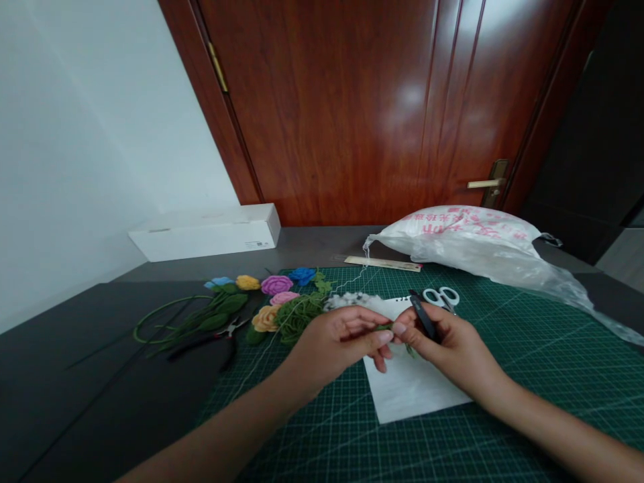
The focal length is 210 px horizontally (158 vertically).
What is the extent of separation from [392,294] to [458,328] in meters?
0.23

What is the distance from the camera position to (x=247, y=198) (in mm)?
886

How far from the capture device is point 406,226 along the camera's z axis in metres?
0.47

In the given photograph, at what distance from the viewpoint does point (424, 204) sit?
2.542 feet

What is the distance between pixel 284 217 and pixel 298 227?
8.2 cm

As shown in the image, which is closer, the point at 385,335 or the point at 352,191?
the point at 385,335

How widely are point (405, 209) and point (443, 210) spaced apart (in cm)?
34.9

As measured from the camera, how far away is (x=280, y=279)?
0.47 metres

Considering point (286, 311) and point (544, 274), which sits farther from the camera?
point (286, 311)

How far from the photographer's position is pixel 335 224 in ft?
2.94

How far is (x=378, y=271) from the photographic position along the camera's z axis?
1.702 feet

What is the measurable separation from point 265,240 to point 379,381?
556 millimetres

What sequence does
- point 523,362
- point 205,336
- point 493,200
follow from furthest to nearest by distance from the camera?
point 493,200 > point 205,336 > point 523,362

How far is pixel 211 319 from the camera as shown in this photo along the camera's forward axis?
1.440 feet

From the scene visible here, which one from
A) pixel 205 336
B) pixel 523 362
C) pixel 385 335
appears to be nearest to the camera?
pixel 385 335

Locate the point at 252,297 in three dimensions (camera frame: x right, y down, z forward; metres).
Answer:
(-0.144, 0.158, 0.492)

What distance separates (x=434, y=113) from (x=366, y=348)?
0.83 m

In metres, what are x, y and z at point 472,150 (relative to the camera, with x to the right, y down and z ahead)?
(0.507, -0.410, 0.633)

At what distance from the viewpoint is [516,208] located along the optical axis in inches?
27.54

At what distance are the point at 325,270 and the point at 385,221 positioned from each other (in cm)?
44.7

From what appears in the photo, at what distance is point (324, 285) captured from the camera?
48.5 cm

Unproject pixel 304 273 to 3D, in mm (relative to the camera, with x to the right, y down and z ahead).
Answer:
(-38, 98, 507)

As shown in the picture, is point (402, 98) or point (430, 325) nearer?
point (430, 325)
